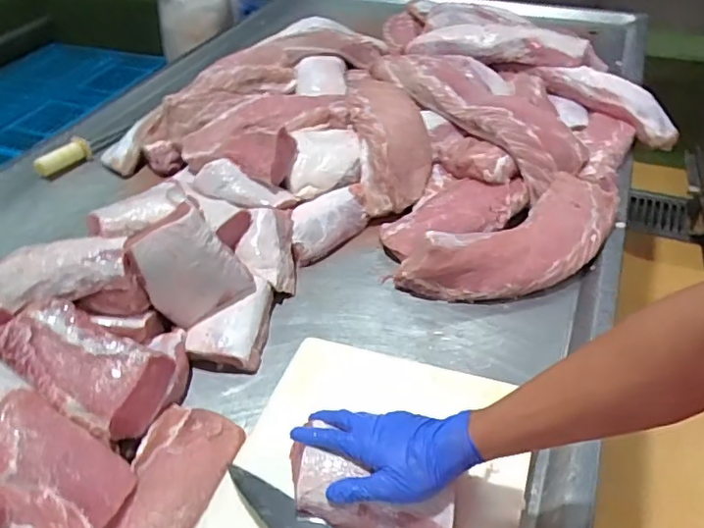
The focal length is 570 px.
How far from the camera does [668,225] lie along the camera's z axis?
205.0 cm

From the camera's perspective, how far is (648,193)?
213.0 cm

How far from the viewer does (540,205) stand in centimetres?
88.5

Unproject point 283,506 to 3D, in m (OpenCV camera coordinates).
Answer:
(-0.065, 0.233, 0.550)

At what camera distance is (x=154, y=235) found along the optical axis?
70.2cm

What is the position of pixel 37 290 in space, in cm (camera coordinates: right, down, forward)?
(-37.4, 3.2, 68.2)

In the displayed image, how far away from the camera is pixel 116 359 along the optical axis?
0.66 m

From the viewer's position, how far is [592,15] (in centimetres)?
151.6

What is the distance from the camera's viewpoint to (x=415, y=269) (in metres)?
0.80

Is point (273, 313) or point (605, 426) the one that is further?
point (273, 313)

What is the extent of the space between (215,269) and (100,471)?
0.894ft

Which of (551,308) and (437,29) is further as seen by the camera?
(437,29)

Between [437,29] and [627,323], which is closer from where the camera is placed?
[627,323]

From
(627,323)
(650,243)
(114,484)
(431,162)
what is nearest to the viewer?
(627,323)

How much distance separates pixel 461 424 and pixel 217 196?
0.55 meters

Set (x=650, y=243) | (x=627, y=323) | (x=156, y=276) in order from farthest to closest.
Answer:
(x=650, y=243)
(x=156, y=276)
(x=627, y=323)

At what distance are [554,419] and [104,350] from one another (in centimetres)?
49.0

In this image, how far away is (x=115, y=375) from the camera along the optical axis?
0.64m

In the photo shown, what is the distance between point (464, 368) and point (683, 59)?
186.1cm

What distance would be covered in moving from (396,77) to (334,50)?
269mm

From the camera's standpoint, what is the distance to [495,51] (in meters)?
1.16

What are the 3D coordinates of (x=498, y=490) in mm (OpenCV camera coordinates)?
(144, 222, 563)

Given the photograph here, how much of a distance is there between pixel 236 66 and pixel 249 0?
40.14 inches
